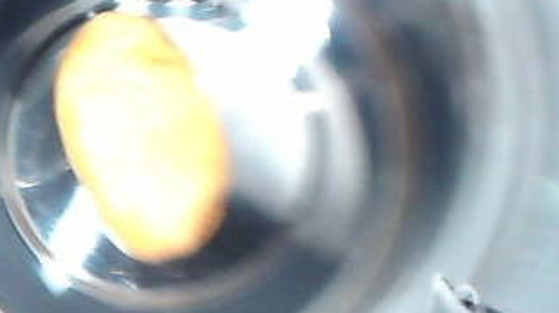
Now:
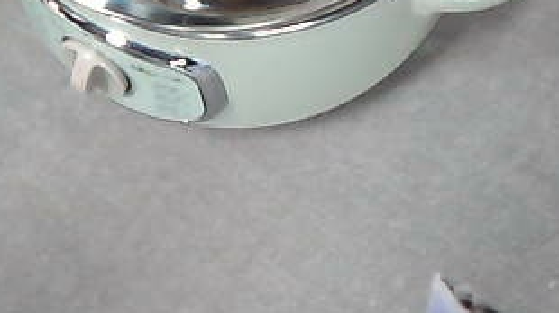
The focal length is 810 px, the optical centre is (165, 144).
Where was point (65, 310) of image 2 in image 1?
out of view
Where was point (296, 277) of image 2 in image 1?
out of view
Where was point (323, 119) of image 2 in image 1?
out of view
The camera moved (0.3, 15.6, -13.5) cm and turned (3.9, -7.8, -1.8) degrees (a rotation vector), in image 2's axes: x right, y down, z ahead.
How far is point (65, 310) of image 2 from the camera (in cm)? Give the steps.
In image 1: out of view, so can't triangulate
Depth ~ 45.2 cm
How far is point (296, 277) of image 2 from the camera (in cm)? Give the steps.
In image 1: out of view, so can't triangulate
Depth ~ 44.4 cm
